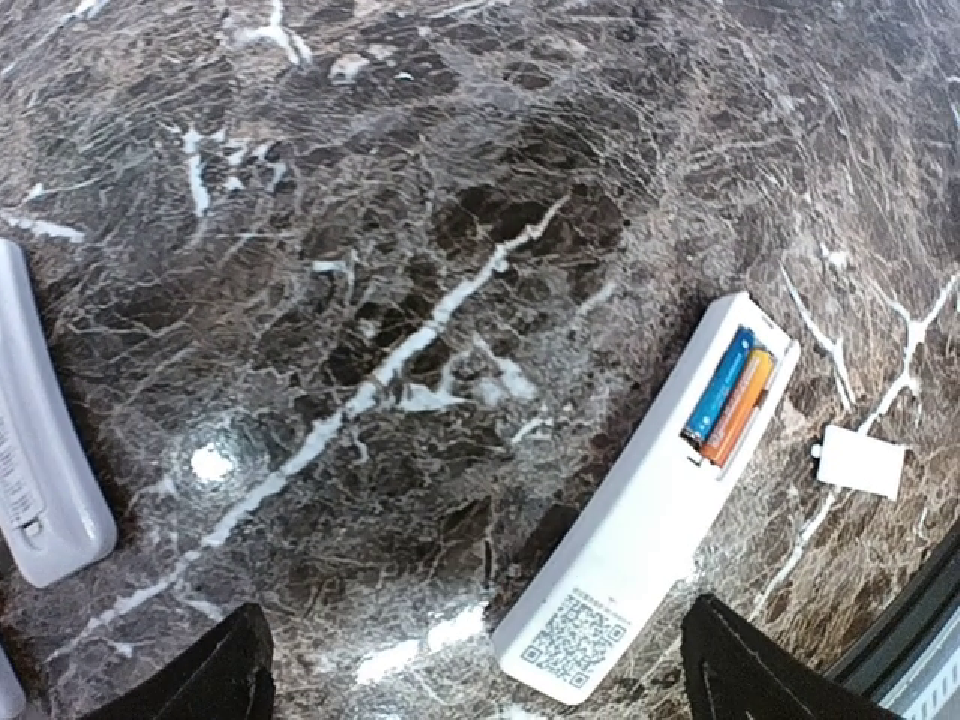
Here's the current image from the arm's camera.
Question: Would lifting the blue battery at (714, 396) straight up in the picture leave it on the right side of the image?
Answer: Yes

Question: Annotating this image, I draw a line starting at the gripper and ending at the blue battery at (714, 396). Does it head right or left?
Answer: Right

